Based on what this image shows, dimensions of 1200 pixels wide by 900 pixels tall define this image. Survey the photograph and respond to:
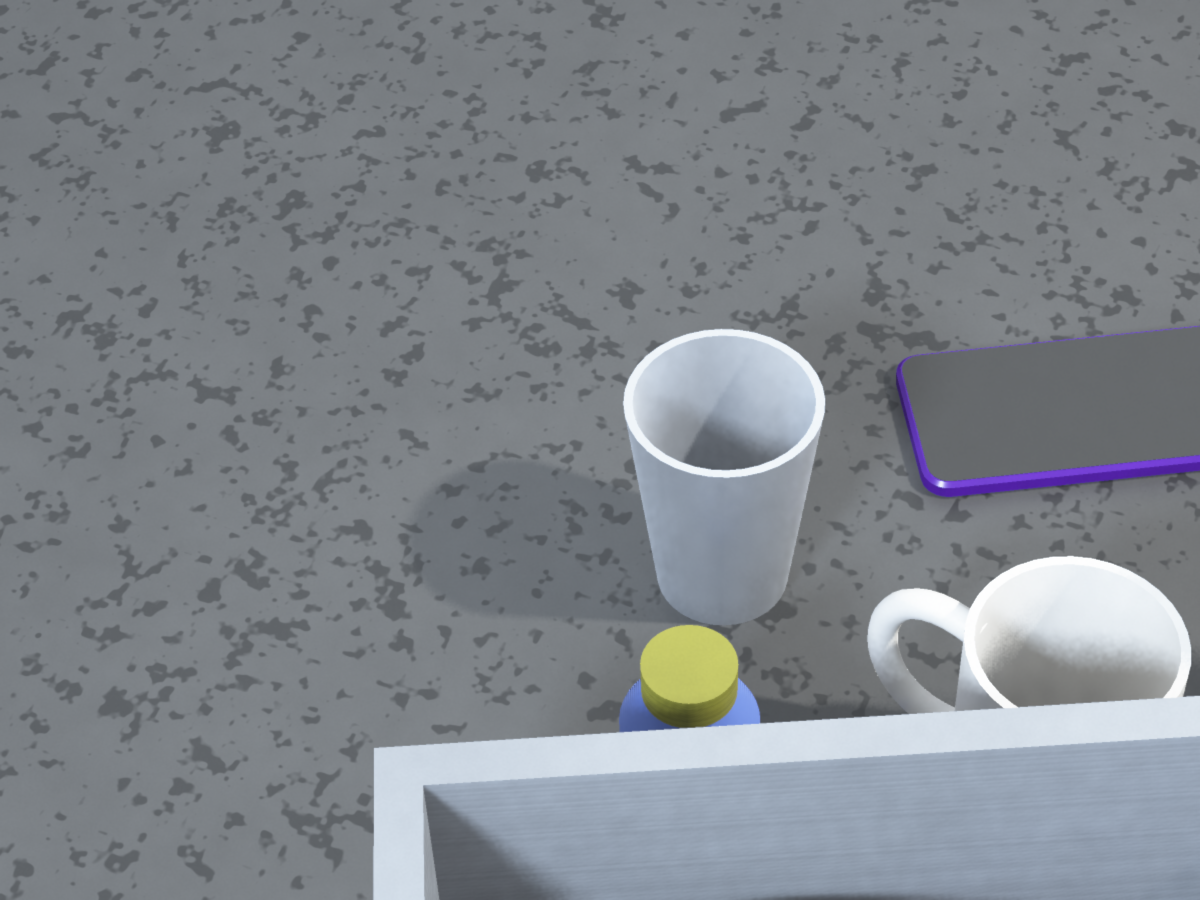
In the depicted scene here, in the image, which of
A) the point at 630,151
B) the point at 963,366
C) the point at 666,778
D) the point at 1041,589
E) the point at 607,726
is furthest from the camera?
the point at 630,151

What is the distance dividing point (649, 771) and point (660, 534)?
0.550 feet

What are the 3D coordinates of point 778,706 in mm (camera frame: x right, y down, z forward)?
(62, 89, 888)

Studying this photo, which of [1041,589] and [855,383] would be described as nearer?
[1041,589]

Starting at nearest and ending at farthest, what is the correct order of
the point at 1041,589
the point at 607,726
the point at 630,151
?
the point at 1041,589 → the point at 607,726 → the point at 630,151

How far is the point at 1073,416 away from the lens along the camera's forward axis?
0.962 m

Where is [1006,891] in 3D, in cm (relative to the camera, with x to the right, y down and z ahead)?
(12.5, 13.5, 78.7)

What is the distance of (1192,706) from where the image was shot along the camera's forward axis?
0.737 metres

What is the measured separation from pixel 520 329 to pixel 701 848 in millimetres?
309

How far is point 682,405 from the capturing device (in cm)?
89.6

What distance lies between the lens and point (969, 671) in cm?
78.5

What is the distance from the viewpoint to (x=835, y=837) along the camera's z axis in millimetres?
759

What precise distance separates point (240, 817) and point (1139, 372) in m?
0.378

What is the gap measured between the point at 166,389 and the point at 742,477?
0.885 feet

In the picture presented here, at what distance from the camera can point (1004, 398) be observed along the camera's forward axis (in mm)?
970

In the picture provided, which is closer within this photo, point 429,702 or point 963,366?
point 429,702

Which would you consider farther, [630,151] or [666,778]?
[630,151]

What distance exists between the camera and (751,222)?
3.443ft

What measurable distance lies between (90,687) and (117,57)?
1.135ft

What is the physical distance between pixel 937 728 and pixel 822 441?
0.249 meters

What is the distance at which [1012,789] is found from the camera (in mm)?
745

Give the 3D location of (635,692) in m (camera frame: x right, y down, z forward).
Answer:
(0.011, 0.076, 0.801)

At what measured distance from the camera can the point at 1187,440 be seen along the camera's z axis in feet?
3.126
